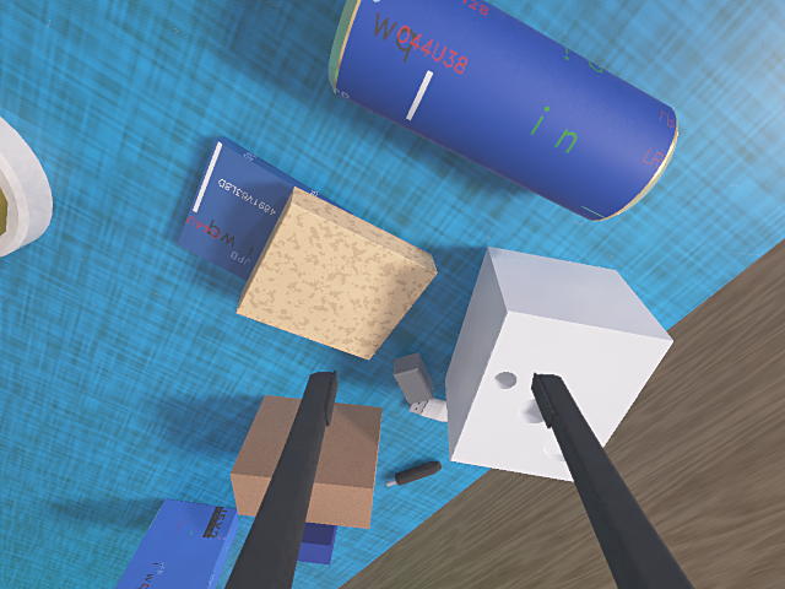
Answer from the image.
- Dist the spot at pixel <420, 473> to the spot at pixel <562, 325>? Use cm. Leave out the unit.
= 20.3
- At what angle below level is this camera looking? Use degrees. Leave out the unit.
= 58
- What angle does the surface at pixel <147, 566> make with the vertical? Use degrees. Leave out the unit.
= 0
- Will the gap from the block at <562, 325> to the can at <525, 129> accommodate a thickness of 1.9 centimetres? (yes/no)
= yes
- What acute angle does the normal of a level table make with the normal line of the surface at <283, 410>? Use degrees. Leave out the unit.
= 90
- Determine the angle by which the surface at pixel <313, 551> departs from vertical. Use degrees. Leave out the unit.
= 78
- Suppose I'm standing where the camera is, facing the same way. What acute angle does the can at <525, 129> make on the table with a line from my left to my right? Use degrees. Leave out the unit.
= 24
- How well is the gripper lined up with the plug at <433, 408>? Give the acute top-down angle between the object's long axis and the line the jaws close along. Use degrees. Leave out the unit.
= 18
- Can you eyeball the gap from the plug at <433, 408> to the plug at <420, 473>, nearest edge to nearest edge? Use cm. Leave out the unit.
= 4.7
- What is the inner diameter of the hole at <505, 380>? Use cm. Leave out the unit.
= 1.1
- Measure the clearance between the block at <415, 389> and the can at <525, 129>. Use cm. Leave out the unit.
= 12.8
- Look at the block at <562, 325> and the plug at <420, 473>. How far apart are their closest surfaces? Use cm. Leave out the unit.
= 8.2
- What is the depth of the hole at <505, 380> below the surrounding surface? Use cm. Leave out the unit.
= 0.6
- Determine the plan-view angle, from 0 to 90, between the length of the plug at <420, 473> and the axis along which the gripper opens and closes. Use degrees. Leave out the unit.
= 33
